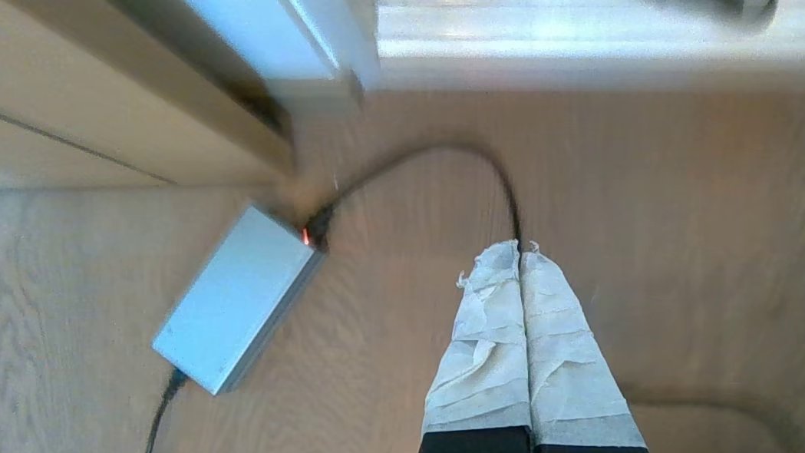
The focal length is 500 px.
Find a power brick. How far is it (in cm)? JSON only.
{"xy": [236, 299], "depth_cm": 59.2}
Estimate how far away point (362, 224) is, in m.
0.649
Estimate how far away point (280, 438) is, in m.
0.643
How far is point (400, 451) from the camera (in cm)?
63.5
